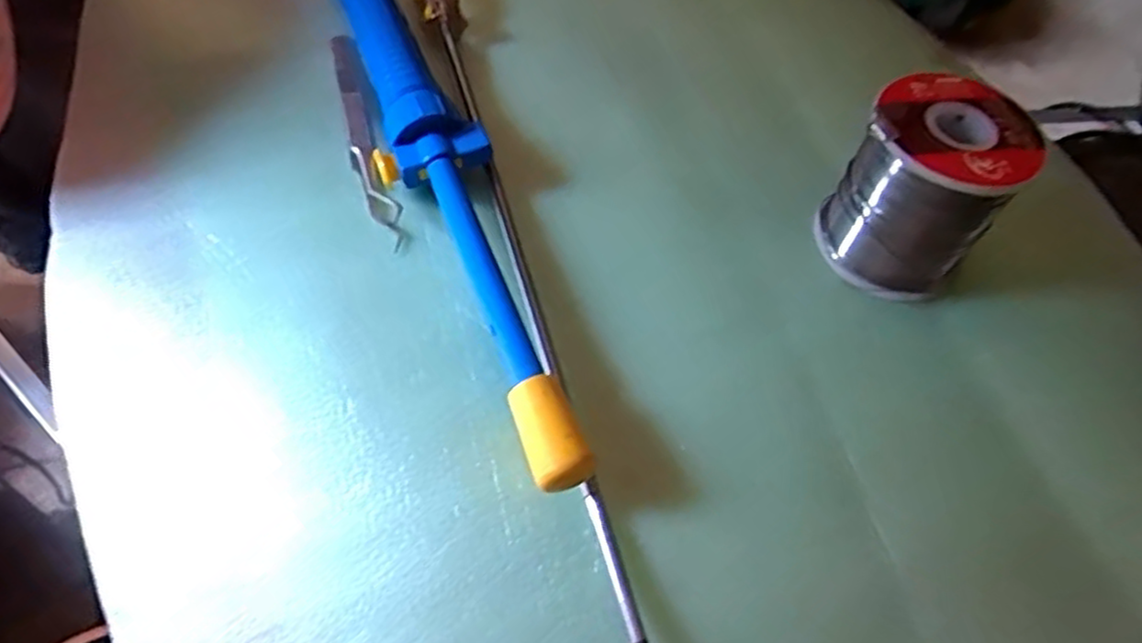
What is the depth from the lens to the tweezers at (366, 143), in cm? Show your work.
Edge pixels: (332, 37), (395, 252)
Physical size across the line of sight ~ 9.7 cm
Size in the image = sqrt((395 - 332)**2 + (252 - 37)**2) = 224 px
Focal length ~ 730 px
Depth = focal length * physical size / size in the image = 730 * 9.7 / 224 = 31.6 cm
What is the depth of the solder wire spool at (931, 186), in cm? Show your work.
Edge pixels: (996, 90), (838, 274)
Physical size across the line of sight ~ 9.6 cm
Size in the image = sqrt((996 - 838)**2 + (274 - 90)**2) = 243 px
Depth = focal length * physical size / size in the image = 730 * 9.6 / 243 = 28.8 cm
